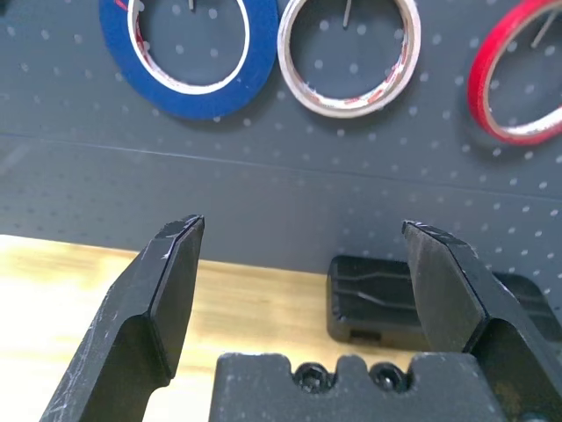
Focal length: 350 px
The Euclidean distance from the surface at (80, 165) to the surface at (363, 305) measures 29 centimeters.
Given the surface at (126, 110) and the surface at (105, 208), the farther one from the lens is the surface at (105, 208).
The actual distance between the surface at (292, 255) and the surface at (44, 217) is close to 26 centimeters.
